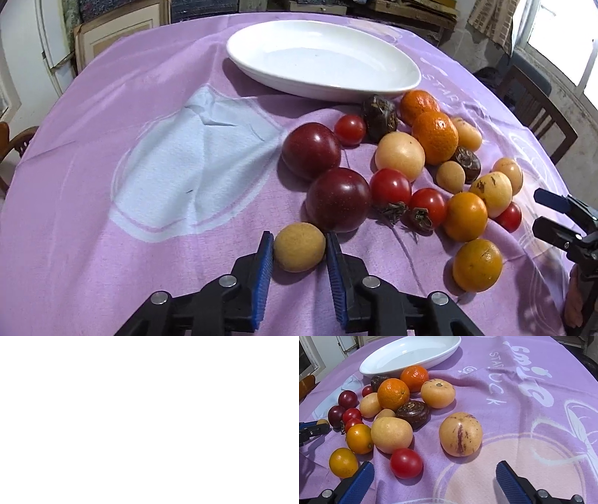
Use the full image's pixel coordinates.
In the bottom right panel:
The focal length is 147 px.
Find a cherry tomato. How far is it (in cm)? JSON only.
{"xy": [406, 462], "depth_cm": 12.9}
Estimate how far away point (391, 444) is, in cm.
14.1
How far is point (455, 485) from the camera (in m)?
0.127
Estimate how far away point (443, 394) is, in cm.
18.2
